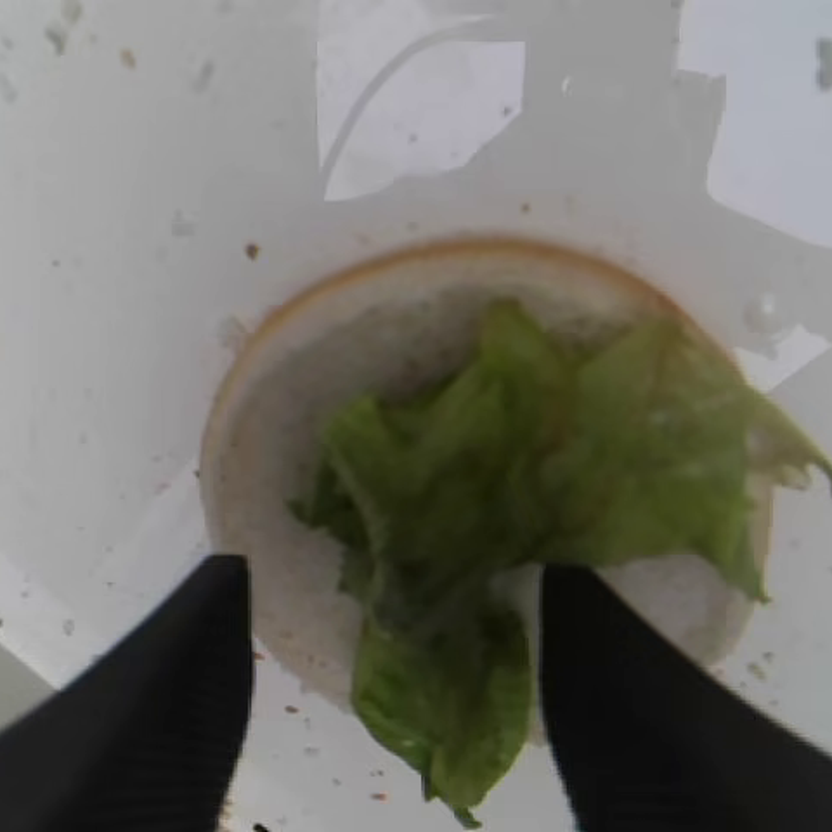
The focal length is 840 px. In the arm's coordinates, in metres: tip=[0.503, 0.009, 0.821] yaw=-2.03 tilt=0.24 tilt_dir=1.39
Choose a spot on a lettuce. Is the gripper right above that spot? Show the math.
Lettuce: at (534, 505)
Going straight down, the gripper lands at: (397, 623)
Error right in the picture ≈ 0.017 m
Error up in the picture ≈ 0.020 m
Picture right, in the arm's axes = (cos(yaw), sin(yaw)) = (cos(-2.03), sin(-2.03)) = (-0.443, -0.896)
Picture up, in the arm's axes = (-sin(yaw), cos(yaw)) = (0.896, -0.443)
Move = error right × picture right + error up × picture up = 0.017 × (-0.443, -0.896) + 0.020 × (0.896, -0.443) = (0.010, -0.024) m
Target = tip + move = (0.503, 0.009) + (0.010, -0.024) = (0.513, -0.015) m
Distance to move = √(0.010² + (-0.024)²) = 0.026 m
Lined up (within 0.02 m)? 0.026 ≥ 0.02, so no
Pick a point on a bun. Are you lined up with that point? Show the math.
Bun: at (274, 449)
Going straight down, the gripper lands at: (397, 623)
Error right in the picture ≈ -0.028 m
Error up in the picture ≈ 0.011 m
Picture right, in the arm's axes = (cos(yaw), sin(yaw)) = (cos(-2.03), sin(-2.03)) = (-0.443, -0.896)
Picture up, in the arm's axes = (-sin(yaw), cos(yaw)) = (0.896, -0.443)
Move = error right × picture right + error up × picture up = -0.028 × (-0.443, -0.896) + 0.011 × (0.896, -0.443) = (0.022, 0.020) m
Target = tip + move = (0.503, 0.009) + (0.022, 0.020) = (0.525, 0.029) m
Distance to move = √(0.022² + 0.020²) = 0.030 m
Lined up (within 0.02 m)? 0.030 ≥ 0.02, so no
